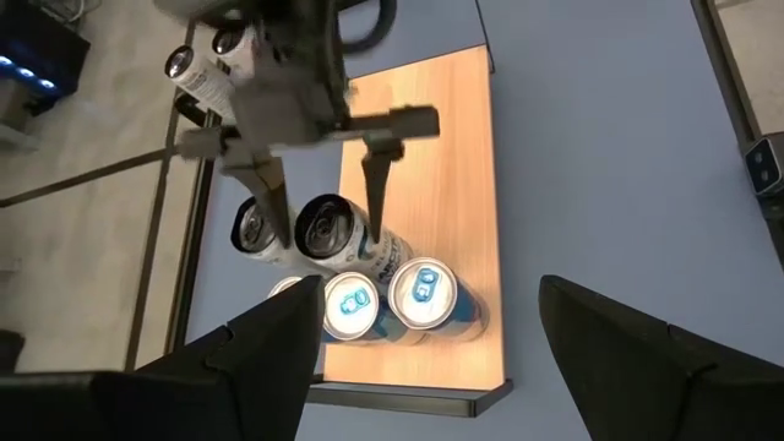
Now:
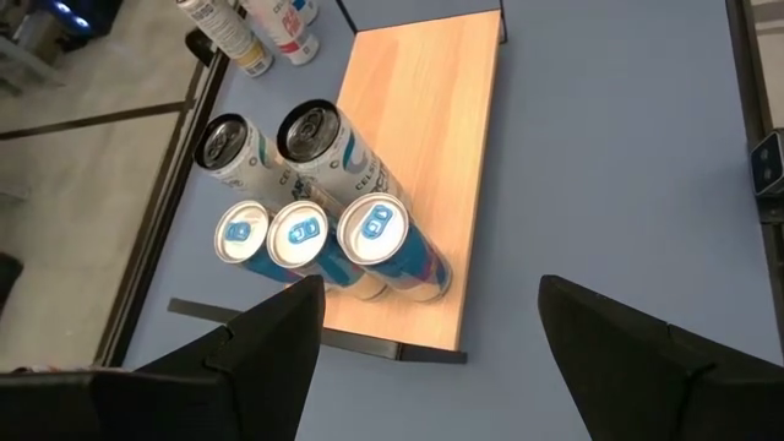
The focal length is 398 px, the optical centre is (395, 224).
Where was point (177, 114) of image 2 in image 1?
[159, 162]
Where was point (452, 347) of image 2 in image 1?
[501, 378]
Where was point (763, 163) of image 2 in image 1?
[759, 165]
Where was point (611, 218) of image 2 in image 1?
[626, 232]
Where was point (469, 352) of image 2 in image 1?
[515, 378]
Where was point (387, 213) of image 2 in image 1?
[433, 276]
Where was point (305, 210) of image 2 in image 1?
[350, 280]
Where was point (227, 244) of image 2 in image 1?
hidden
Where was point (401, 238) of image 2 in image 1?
[452, 296]
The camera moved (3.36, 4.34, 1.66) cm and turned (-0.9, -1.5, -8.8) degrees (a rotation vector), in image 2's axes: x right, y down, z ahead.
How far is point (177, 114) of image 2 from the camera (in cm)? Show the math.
In image 1: (159, 162)
Lens distortion: small
Corrected for the turn = (159, 162) rotated by (0.9, 1.5, 8.8) degrees = (185, 122)
Parallax in x = 185 − 177 = 8 px, too small to triangulate
Depth ≈ 210.3 cm
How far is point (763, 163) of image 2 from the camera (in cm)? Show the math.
In image 1: (759, 165)
Lens distortion: small
Corrected for the turn = (759, 165) rotated by (0.9, 1.5, 8.8) degrees = (785, 216)
Parallax in y = 216 − 163 = 53 px
Pixels from centre = 216 − 224 = -8 px
Depth = (focal length × move down − pixels from centre × move ahead) / parallax = (398 × 4.34 − (-8) × 1.66) / 53 = (1727.32 − (-13.28)) / 53 = 1740.6 / 53 = 32.8 cm
